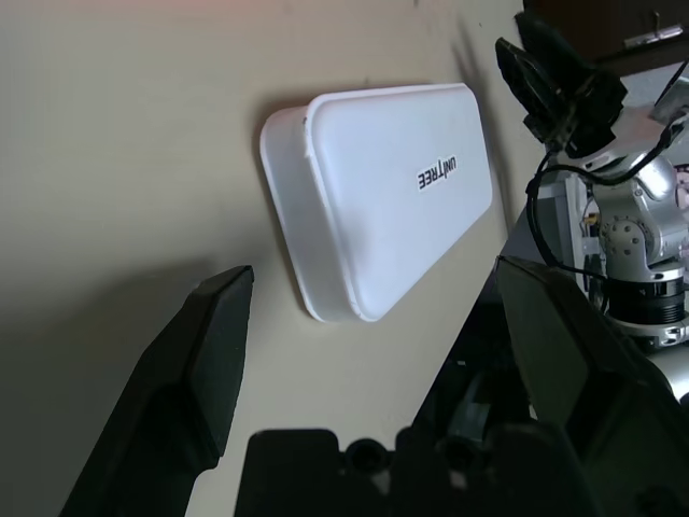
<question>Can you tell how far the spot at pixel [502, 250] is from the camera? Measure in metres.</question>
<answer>The spot at pixel [502, 250] has a depth from the camera of 0.433 m.</answer>
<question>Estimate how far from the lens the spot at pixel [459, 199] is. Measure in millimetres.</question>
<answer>In camera coordinates, the spot at pixel [459, 199] has a depth of 258 mm.</answer>
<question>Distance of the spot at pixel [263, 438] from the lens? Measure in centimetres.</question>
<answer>The spot at pixel [263, 438] has a depth from the camera of 6.7 cm.</answer>
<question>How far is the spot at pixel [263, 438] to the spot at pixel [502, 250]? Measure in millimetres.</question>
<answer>Measured point to point, the spot at pixel [263, 438] and the spot at pixel [502, 250] are 407 mm apart.</answer>
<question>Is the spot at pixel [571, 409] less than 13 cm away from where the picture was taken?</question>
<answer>yes</answer>
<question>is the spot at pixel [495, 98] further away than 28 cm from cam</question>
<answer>yes</answer>
